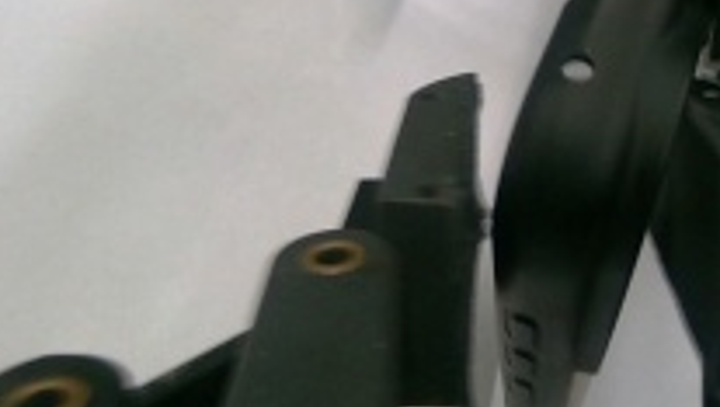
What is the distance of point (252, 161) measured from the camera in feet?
0.863

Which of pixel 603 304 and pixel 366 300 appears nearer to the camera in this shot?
pixel 366 300

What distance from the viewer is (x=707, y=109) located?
9.4 cm

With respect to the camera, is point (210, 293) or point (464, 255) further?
point (210, 293)

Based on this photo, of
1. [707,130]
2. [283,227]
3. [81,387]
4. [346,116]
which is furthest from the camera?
[346,116]

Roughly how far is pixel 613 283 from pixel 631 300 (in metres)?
0.187

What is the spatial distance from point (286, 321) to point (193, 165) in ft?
0.644

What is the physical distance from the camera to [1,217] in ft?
0.776

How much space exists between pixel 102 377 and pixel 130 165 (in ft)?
0.638

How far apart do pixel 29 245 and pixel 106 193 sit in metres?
0.025

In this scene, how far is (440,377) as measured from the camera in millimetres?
83

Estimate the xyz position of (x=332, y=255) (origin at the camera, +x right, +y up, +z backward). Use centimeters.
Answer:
(-0.2, -0.5, -7.9)

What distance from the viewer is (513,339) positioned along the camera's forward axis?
0.104m

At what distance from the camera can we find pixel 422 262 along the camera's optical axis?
8.3 centimetres

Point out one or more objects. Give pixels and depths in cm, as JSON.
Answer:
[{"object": "tilted case", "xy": [589, 234], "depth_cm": 8.6}]

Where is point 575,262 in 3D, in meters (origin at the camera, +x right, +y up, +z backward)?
(0.026, -0.007, -0.089)

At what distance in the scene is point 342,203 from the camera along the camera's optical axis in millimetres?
263

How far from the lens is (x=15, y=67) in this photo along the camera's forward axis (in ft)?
0.863
